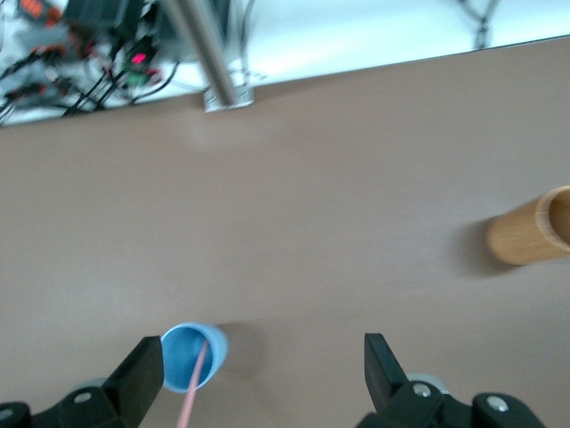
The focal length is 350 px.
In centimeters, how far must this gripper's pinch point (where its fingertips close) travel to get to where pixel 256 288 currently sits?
38.0

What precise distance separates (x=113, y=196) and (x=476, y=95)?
0.651m

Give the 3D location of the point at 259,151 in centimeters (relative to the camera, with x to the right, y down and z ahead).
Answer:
(-4.8, -11.1, 59.5)

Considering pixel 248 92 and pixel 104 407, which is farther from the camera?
pixel 248 92

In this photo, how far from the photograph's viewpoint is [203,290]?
545mm

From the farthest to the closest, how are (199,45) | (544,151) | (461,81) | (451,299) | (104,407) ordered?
(461,81) > (544,151) > (451,299) > (199,45) > (104,407)

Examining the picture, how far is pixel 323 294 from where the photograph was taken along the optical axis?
0.528 metres

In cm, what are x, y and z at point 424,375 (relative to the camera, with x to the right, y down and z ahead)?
(19.5, 22.8, 48.7)

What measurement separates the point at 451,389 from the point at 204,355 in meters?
0.357

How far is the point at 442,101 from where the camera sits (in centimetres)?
58.9

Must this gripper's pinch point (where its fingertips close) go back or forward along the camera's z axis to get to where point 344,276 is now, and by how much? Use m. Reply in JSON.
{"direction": "forward", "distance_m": 0.368}

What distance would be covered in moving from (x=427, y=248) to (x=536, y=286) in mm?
163

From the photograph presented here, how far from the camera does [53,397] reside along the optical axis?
0.525m

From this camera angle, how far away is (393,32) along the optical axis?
0.628 metres

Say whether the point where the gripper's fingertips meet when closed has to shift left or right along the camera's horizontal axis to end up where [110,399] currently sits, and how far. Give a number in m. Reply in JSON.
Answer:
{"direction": "left", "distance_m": 0.046}

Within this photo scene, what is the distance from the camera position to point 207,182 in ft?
1.932

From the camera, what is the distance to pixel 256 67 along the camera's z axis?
636 mm

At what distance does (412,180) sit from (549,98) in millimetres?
274

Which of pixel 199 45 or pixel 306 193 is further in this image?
pixel 306 193

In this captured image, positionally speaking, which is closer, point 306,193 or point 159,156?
point 306,193

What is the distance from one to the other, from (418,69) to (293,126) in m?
0.244

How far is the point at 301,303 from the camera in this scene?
52.7 cm

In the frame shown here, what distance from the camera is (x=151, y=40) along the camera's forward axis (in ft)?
2.026

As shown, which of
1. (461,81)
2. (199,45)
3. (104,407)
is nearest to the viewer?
(104,407)

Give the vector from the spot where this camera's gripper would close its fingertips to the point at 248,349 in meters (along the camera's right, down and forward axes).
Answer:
(-0.047, 0.143, 0.353)

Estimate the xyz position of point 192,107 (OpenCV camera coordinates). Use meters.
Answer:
(-0.172, -0.197, 0.628)

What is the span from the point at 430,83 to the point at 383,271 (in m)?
0.341
